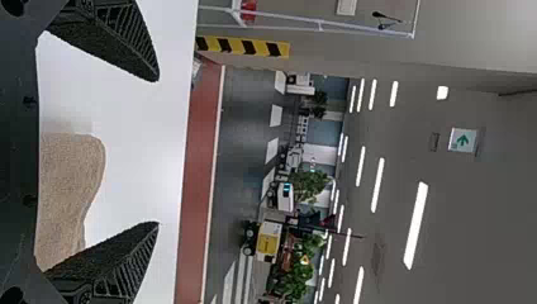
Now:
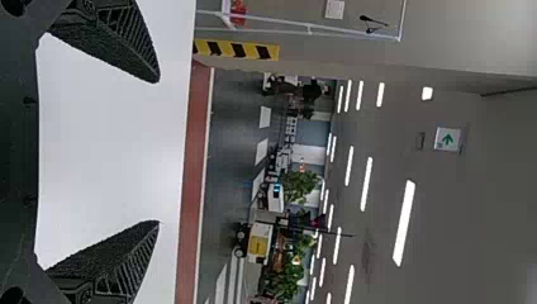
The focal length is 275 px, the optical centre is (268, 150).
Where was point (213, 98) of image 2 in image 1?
[223, 95]
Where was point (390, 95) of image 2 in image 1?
[404, 94]
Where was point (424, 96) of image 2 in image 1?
[439, 96]
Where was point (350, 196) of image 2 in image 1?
[360, 197]
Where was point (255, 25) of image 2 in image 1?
[265, 22]
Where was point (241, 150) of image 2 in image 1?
[251, 148]
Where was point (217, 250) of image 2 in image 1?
[225, 248]
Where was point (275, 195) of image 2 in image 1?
[285, 194]
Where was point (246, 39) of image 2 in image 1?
[256, 36]
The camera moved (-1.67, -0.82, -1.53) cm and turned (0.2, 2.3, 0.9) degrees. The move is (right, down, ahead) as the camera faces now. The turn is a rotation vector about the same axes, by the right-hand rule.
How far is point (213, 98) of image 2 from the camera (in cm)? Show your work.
Same point in image 1: (223, 95)
Lens distortion: small
Without the rotation = (223, 95) rotated by (-0.2, -2.3, -0.9) degrees = (211, 96)
Parallax in x = 211 - 213 = -2 px, too small to triangulate
Depth: about 330.6 cm
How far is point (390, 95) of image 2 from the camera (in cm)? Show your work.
Same point in image 1: (404, 94)
Lens distortion: small
Without the rotation = (404, 94) rotated by (-0.2, -2.3, -0.9) degrees = (390, 94)
Parallax in y = 94 - 95 = -1 px, too small to triangulate
Depth: about 547.2 cm
